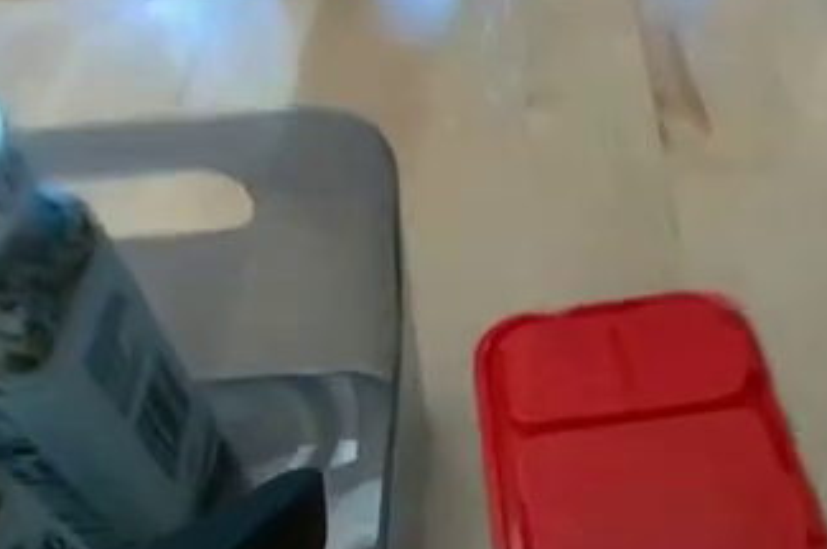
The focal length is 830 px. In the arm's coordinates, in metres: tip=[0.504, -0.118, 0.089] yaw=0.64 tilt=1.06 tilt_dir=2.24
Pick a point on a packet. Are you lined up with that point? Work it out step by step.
Packet: at (655, 514)
Going straight down, the gripper lands at: (584, 530)
Error right in the image: about 0.010 m
Error up in the image: about 0.003 m
Image right, in the arm's axes = (cos(yaw), sin(yaw)) = (cos(0.64), sin(0.64)) = (0.802, 0.597)
Image up, in the arm's axes = (-sin(yaw), cos(yaw)) = (-0.597, 0.802)
Move = error right * image right + error up * image up = 0.010 * (0.802, 0.597) + 0.003 * (-0.597, 0.802) = (0.006, 0.008) m
Target = tip + move = (0.504, -0.118) + (0.006, 0.008) = (0.510, -0.110) m
Distance to move = sqrt(0.006^2 + 0.008^2) = 0.010 m
Lined up (within 0.02 m)? 0.010 < 0.02, so yes
